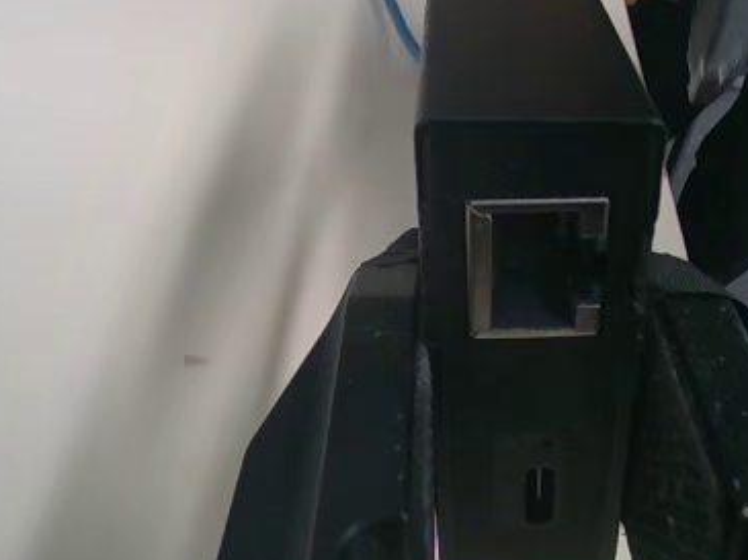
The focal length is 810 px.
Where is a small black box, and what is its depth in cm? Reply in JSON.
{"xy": [539, 134], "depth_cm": 6.8}
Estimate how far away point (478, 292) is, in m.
0.073
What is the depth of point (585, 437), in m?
0.078
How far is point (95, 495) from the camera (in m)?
0.166
